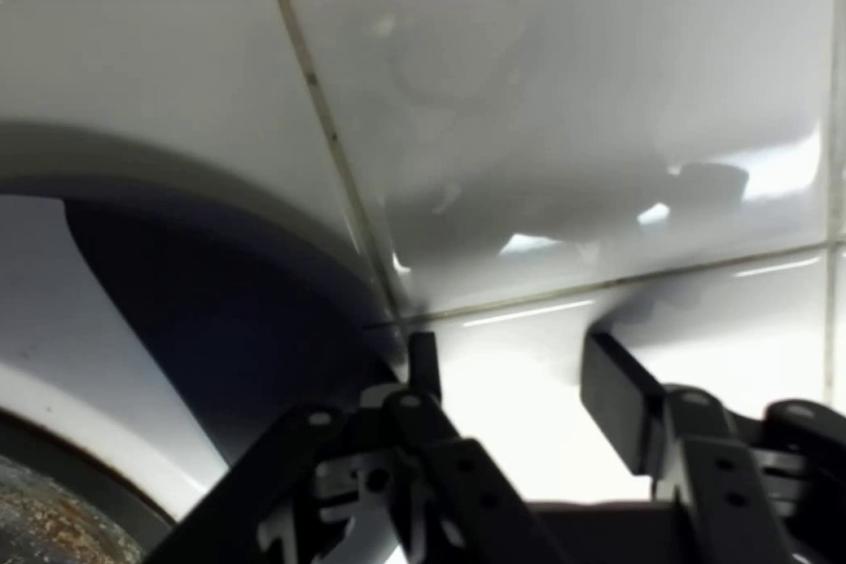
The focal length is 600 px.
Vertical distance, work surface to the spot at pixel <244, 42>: 0.00 m
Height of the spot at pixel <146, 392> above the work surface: 0.05 m
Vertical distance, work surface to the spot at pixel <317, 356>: 0.02 m
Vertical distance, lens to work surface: 0.14 m
